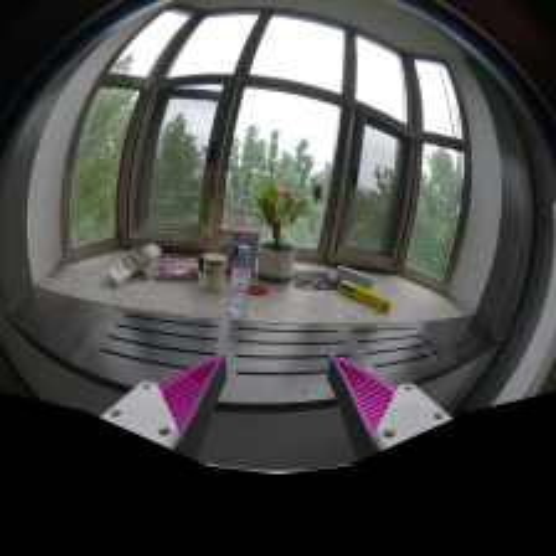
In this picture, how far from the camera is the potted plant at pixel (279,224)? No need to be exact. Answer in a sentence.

The depth at the potted plant at pixel (279,224) is 960 mm.

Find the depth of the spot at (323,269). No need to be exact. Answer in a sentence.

The z-distance from the camera to the spot at (323,269) is 1298 mm.

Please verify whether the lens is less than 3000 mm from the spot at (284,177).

yes

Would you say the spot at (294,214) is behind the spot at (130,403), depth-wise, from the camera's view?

yes

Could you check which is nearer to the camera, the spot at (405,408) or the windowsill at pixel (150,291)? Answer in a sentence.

Of the spot at (405,408) and the windowsill at pixel (150,291), the one in front from the camera's view is the spot at (405,408).

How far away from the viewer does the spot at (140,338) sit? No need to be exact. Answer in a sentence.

Measured from the camera, the spot at (140,338) is 470 mm away.

